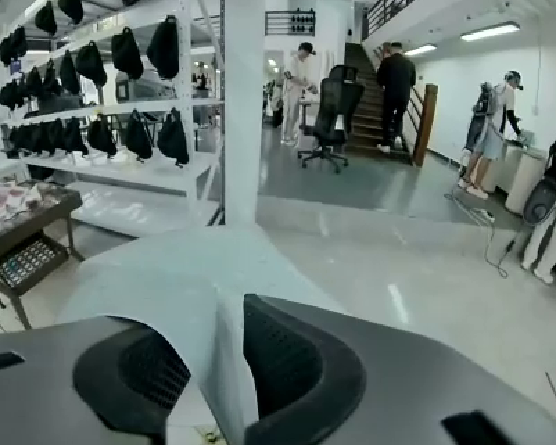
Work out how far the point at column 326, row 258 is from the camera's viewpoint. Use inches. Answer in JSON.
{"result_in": 61.3}
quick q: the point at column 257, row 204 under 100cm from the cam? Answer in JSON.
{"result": false}
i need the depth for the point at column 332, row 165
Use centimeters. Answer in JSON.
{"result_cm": 255.7}
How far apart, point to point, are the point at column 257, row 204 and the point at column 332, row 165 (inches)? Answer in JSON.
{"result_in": 51.6}
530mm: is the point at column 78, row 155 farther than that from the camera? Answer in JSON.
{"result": true}
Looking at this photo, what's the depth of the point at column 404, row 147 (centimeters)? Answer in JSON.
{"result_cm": 332.3}
